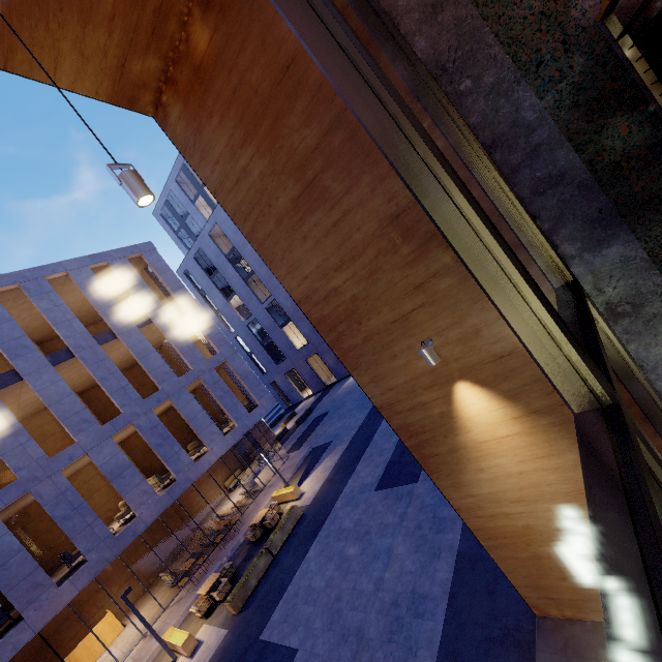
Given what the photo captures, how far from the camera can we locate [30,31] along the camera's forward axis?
343cm

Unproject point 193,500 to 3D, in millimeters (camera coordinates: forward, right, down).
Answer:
(22562, -9342, 11528)

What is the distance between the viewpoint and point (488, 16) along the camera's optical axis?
2.70 metres

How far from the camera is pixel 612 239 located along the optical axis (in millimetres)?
2910

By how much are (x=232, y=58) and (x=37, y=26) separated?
1929mm

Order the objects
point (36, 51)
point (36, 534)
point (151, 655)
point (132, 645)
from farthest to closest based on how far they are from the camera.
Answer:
point (36, 534)
point (132, 645)
point (151, 655)
point (36, 51)

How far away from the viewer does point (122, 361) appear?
21047mm

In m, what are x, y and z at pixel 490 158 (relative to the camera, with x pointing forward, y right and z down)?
(3.05, 1.47, -1.59)

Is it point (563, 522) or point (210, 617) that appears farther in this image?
point (210, 617)

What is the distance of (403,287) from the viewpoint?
159 inches

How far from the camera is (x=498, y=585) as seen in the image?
21.1 ft

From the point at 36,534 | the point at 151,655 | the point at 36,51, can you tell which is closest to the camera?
the point at 36,51

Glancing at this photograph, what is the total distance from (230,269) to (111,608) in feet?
88.3

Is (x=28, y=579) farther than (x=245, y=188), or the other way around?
(x=28, y=579)

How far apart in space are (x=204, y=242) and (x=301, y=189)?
33691 millimetres

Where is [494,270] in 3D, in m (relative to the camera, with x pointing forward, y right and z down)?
(1.57, 0.78, -0.29)

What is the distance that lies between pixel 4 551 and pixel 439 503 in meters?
14.4

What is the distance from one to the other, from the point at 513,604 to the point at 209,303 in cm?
3768

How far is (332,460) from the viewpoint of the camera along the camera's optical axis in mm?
17172

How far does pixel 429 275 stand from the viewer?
382cm

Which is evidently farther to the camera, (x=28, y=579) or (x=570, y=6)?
(x=28, y=579)

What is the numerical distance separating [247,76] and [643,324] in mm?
4907

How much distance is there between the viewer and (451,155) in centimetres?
323
